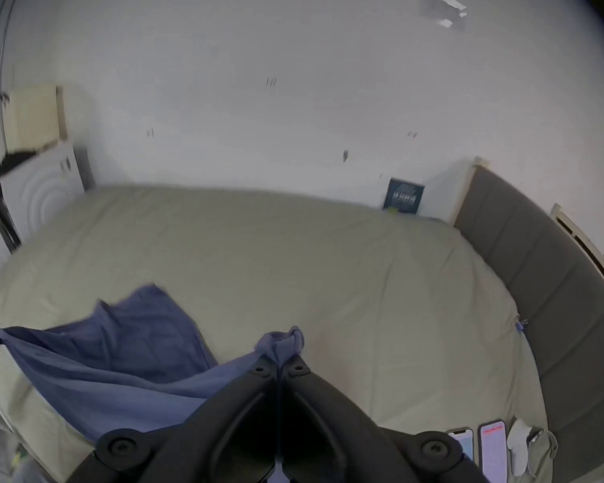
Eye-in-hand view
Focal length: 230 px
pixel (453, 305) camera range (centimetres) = 49.4
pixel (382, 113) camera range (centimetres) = 81.8
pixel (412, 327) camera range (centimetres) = 44.2
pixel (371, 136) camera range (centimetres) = 88.2
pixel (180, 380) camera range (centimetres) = 28.1
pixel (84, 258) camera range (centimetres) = 49.4
